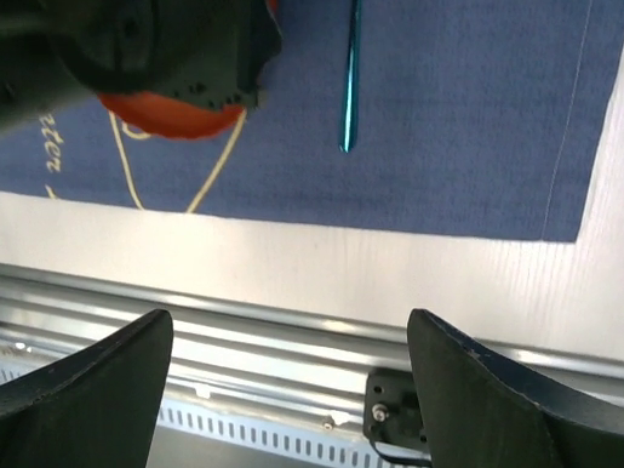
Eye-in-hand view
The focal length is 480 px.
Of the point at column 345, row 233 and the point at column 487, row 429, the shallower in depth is the point at column 487, row 429.
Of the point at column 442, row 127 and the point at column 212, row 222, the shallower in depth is the point at column 442, row 127.
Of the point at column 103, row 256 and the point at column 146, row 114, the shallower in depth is the point at column 146, row 114.
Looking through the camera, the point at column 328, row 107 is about 32 centimetres away.
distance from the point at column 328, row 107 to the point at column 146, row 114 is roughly 13 centimetres
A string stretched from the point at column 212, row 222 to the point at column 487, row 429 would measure 31 centimetres.
